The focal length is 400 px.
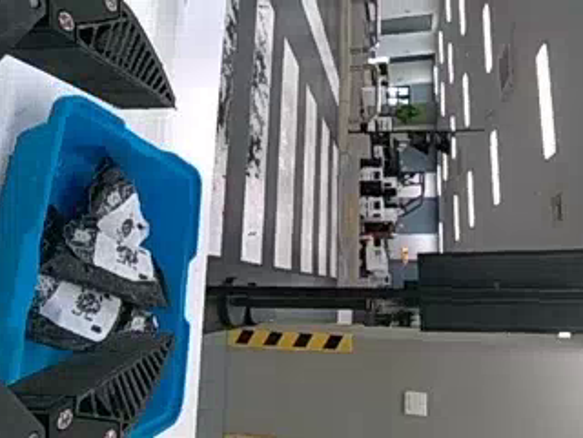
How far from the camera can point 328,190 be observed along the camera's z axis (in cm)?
592.6

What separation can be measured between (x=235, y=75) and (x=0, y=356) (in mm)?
2618

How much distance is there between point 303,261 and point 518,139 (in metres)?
3.367

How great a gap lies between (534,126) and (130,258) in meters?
5.289

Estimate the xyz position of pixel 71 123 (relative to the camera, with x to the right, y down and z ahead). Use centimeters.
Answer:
(-20.0, -8.8, 37.5)

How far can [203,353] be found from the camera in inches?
88.15

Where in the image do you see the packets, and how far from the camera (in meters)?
(122, 234), 0.451 meters

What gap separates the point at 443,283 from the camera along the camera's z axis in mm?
1615

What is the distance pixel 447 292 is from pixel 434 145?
588.0 centimetres

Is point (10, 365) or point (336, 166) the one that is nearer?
point (10, 365)

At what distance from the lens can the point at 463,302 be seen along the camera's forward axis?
1.570 meters

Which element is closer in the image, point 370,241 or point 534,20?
point 534,20

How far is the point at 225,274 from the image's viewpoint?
2.562 meters

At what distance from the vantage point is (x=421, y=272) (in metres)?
1.670

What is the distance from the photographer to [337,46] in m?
6.840

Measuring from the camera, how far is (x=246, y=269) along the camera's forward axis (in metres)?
2.915

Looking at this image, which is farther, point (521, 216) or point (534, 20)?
point (521, 216)

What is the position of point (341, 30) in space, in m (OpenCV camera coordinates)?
(0.904, -3.383, 7.001)
